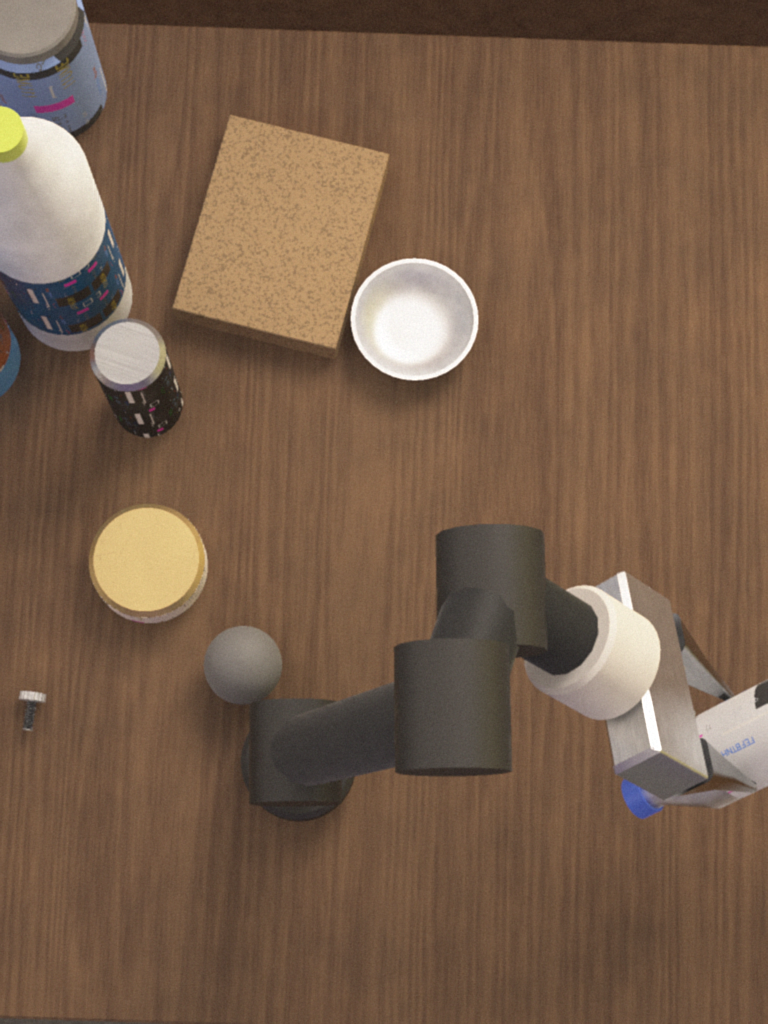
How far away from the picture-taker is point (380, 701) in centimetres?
105.4

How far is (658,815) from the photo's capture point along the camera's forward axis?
4.447 feet

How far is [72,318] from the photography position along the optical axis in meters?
1.35

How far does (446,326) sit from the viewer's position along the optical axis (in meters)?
1.43

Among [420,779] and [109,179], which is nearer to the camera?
[420,779]

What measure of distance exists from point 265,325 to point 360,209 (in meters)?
0.12

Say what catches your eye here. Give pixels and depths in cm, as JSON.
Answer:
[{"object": "ball", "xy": [243, 665], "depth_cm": 131.9}, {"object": "box", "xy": [281, 237], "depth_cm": 141.9}]

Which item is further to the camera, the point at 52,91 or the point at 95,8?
the point at 95,8

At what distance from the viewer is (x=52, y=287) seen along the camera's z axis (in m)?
1.28

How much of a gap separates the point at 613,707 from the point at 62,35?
2.043 ft

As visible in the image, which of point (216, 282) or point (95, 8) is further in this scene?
point (95, 8)

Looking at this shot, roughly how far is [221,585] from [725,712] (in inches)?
15.51

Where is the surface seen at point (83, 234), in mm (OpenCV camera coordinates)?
(-200, -185, 1236)

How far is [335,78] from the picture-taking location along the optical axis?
1477 mm

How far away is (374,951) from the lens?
1.33 meters

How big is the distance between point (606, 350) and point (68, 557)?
17.31 inches

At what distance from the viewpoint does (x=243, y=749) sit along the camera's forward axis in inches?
52.37

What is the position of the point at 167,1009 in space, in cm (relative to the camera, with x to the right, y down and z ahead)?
(-15.4, 35.4, 132.2)
